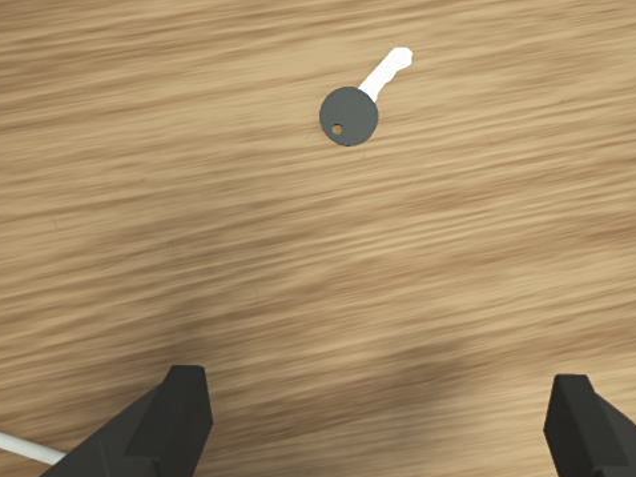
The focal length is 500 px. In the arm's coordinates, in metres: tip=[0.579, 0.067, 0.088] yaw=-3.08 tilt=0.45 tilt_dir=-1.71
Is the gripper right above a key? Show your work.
Key: at (359, 103)
Where the gripper would land: (361, 314)
Error right in the picture: about -0.002 m
Error up in the picture: about 0.081 m
Picture right, in the arm's axes = (cos(yaw), sin(yaw)) = (cos(-3.08), sin(-3.08)) = (-0.998, -0.062)
Picture up, in the arm's axes = (-sin(yaw), cos(yaw)) = (0.062, -0.998)
Move = error right * picture right + error up * picture up = -0.002 * (-0.998, -0.062) + 0.081 * (0.062, -0.998) = (0.007, -0.081) m
Goal = tip + move = (0.579, 0.067) + (0.007, -0.081) = (0.586, -0.014) m
Distance to move = sqrt(0.007^2 + (-0.081)^2) = 0.081 m
Lined up (within 0.02 m)? 0.081 >= 0.02, so no
